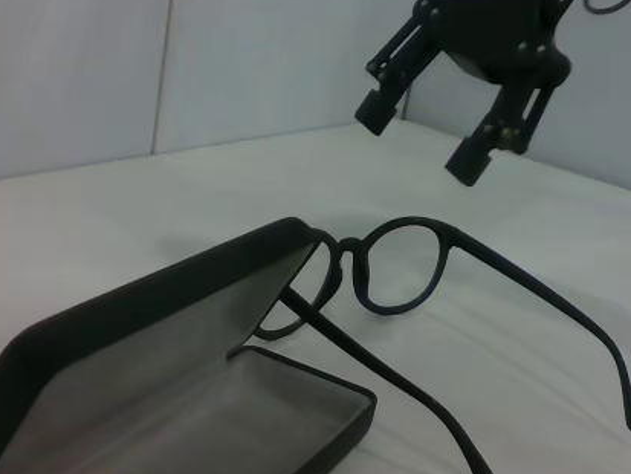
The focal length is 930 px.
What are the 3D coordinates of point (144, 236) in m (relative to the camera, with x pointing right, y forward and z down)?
(-0.100, 0.549, 0.000)

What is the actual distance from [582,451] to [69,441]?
0.222 meters

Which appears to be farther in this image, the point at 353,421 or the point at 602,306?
the point at 602,306

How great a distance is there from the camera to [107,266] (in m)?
0.500

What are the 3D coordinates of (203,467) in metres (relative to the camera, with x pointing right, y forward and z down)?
(-0.040, 0.338, 0.083)

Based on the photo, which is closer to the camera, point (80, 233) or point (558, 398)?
point (558, 398)

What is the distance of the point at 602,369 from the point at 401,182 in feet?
0.994

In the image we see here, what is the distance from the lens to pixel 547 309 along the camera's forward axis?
558 mm

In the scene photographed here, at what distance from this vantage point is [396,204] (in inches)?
27.73

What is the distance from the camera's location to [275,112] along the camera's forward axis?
2.636 feet

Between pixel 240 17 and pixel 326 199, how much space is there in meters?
0.161

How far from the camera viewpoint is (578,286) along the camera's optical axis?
0.607 meters

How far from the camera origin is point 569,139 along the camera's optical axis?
0.920 m

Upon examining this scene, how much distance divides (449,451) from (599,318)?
212 mm

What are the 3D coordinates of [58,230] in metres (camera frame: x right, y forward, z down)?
(-0.145, 0.532, -0.004)

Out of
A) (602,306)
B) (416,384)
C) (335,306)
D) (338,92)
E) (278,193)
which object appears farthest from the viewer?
(338,92)

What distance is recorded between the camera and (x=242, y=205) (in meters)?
0.631

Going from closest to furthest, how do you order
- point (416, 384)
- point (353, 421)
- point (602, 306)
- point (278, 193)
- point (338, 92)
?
point (353, 421)
point (416, 384)
point (602, 306)
point (278, 193)
point (338, 92)

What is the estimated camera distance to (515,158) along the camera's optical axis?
930mm

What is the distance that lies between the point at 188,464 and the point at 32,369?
0.105m

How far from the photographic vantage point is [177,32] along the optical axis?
66.8cm

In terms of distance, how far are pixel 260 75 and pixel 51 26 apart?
0.225 metres
